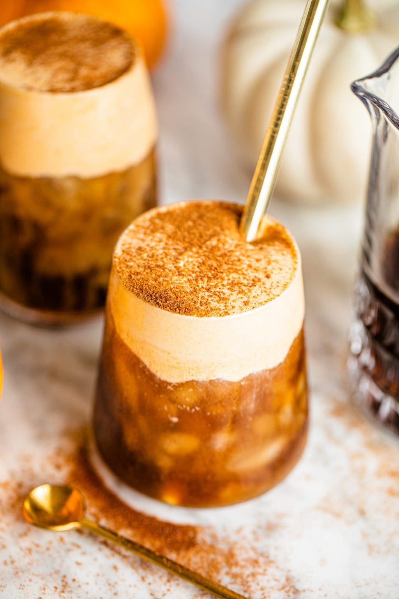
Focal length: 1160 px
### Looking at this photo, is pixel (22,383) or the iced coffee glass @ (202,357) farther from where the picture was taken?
Pixel (22,383).

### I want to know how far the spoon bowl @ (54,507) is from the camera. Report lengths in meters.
0.455 m.

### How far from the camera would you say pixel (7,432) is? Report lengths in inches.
19.2 in.

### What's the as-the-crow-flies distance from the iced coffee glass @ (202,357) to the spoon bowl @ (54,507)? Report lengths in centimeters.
9.4 cm.

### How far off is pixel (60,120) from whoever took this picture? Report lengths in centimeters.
47.3 cm.

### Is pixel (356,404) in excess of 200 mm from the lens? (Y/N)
Y.

